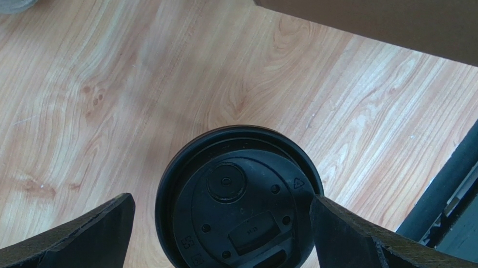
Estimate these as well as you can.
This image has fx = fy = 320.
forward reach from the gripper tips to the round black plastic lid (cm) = 0.7
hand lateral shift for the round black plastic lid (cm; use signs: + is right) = 0.8
